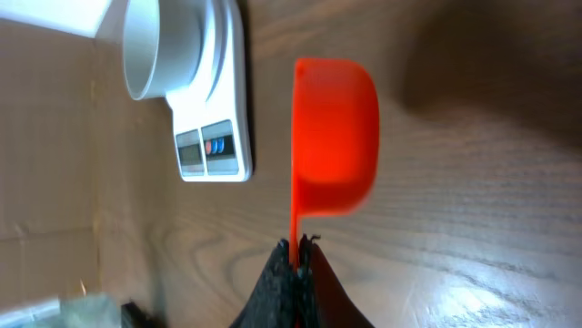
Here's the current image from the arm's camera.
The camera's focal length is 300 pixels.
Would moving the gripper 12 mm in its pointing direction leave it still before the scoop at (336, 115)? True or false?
true
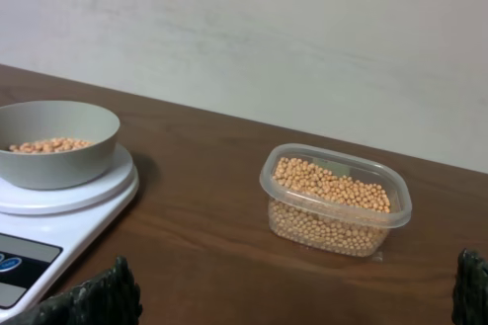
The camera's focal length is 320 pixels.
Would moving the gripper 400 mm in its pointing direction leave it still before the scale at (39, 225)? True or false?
false
